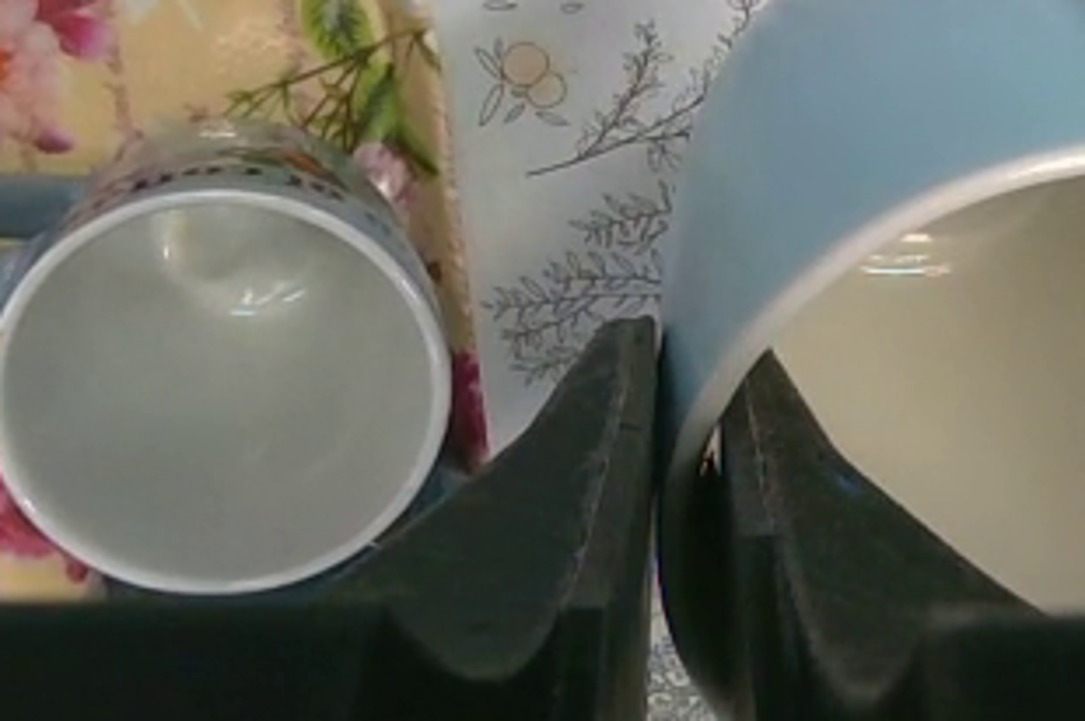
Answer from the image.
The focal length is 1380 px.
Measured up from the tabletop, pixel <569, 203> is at 0.0 centimeters.
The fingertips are 16.2 centimeters off the tabletop.
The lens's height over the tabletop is 29.3 centimeters.
